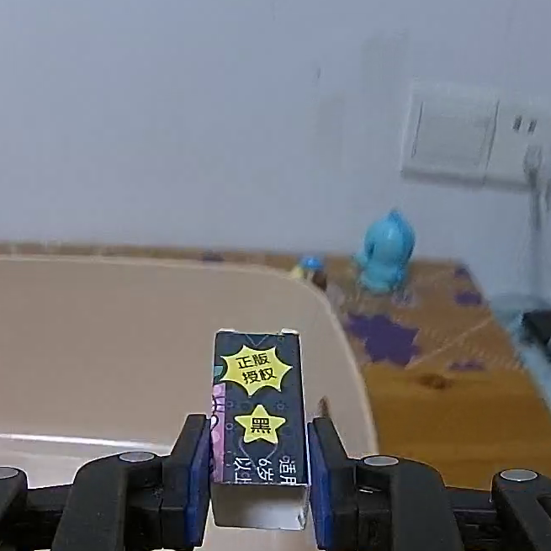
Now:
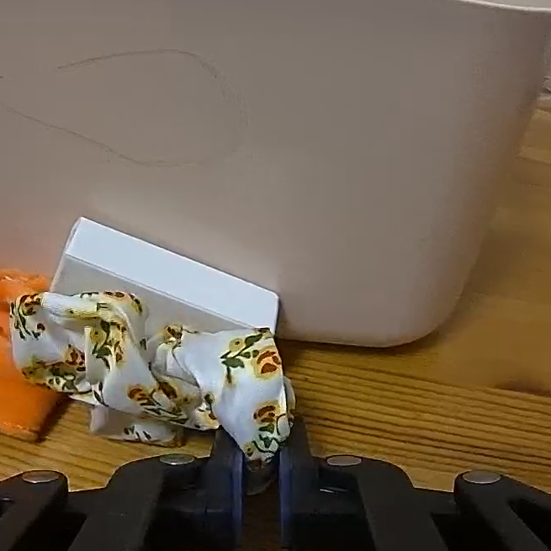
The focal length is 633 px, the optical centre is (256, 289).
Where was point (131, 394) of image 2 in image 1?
out of view
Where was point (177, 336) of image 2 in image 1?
out of view
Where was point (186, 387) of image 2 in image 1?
out of view
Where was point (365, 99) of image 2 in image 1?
out of view
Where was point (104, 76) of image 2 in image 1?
out of view
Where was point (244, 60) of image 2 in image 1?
out of view
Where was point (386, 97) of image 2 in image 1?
out of view
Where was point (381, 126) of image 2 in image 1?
out of view
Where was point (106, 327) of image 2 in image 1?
out of view
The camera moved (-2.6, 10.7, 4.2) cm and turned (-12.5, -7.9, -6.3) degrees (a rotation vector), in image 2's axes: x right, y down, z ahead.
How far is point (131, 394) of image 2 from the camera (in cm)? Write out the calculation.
Match in image 1: out of view, so can't triangulate
Estimated depth ≈ 12.5 cm
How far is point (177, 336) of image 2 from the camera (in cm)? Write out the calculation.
Match in image 1: out of view, so can't triangulate
Estimated depth ≈ 13.1 cm
